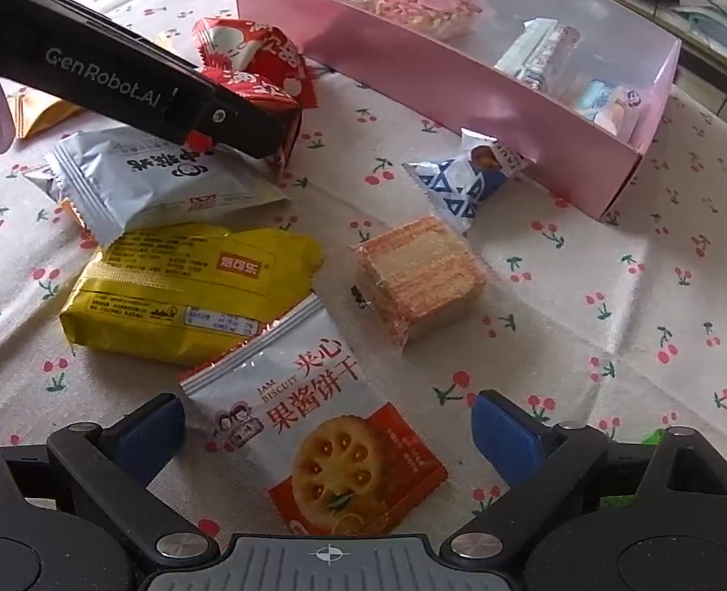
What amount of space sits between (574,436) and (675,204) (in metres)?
0.22

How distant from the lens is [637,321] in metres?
0.20

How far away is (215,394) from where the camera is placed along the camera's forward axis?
0.14 meters

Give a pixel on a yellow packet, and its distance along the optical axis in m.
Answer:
[196, 285], 0.158 m

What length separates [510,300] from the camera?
19.5 centimetres

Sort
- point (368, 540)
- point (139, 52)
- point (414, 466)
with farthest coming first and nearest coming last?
point (414, 466), point (139, 52), point (368, 540)

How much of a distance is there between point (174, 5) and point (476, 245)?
0.942 feet

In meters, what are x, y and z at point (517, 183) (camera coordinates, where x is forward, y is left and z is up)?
(0.234, -0.076, 0.054)

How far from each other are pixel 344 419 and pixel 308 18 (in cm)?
22.1

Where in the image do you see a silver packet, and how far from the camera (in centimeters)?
(156, 177), 16.3 centimeters

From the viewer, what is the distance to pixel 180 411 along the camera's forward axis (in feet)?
0.41

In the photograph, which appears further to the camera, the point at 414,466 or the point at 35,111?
the point at 35,111

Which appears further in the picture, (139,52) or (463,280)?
(463,280)

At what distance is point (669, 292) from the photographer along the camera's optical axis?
0.679ft

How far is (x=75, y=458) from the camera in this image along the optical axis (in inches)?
2.85

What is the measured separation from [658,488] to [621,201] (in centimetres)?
21.0

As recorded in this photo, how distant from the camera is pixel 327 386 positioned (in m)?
0.14

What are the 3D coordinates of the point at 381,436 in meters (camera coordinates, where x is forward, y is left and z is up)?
(0.145, -0.006, -0.042)

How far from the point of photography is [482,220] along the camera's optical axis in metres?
0.22
